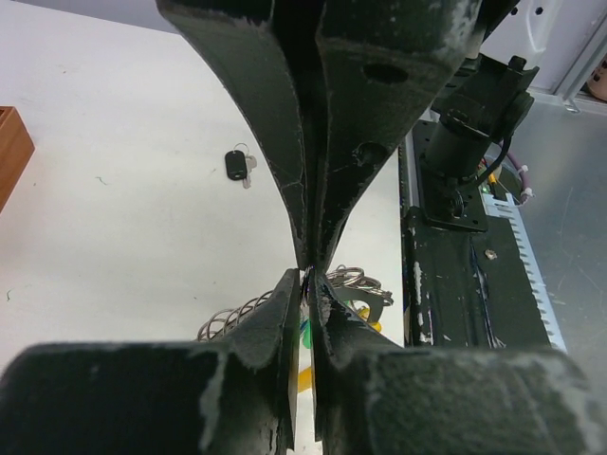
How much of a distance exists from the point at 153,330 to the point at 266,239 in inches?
4.91

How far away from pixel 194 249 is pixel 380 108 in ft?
0.936

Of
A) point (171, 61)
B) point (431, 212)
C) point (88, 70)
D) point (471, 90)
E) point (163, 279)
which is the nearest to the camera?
point (163, 279)

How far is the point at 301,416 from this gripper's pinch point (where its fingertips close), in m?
0.147

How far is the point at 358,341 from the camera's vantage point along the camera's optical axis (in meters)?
0.076

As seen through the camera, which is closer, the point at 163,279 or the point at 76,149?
the point at 163,279

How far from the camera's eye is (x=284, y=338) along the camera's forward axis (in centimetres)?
8.6

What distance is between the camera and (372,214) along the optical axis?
0.390m

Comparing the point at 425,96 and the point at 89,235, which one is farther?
the point at 89,235

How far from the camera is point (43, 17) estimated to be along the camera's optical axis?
590mm

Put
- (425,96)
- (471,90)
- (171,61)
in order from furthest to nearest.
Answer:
1. (171,61)
2. (471,90)
3. (425,96)

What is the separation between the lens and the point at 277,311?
0.097 metres

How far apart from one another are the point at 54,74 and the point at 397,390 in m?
0.610

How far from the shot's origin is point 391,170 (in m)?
0.446

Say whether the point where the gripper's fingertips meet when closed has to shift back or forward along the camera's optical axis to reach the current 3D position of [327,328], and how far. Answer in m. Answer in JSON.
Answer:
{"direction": "back", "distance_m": 0.063}

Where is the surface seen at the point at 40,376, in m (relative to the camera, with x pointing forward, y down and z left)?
(0.032, 0.013, 0.023)

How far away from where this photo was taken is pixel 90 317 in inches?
10.79

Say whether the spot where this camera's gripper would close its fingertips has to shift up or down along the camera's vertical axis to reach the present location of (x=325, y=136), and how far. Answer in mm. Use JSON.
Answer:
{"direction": "up", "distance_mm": 42}

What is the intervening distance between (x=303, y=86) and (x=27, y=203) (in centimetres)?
36.7

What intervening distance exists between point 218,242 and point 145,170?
0.411ft

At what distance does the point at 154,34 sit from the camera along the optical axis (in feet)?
1.971

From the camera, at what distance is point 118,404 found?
3.0 centimetres

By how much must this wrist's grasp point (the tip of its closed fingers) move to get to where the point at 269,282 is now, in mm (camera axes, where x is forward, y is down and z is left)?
(168, 28, 31)

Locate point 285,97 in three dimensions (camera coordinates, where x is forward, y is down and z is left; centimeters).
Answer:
(7.8, -2.7, 0.5)

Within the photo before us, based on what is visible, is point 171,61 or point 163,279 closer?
point 163,279

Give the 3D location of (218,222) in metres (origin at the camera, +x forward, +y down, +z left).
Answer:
(0.354, -0.004, 0.087)

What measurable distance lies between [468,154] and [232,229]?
10.31 inches
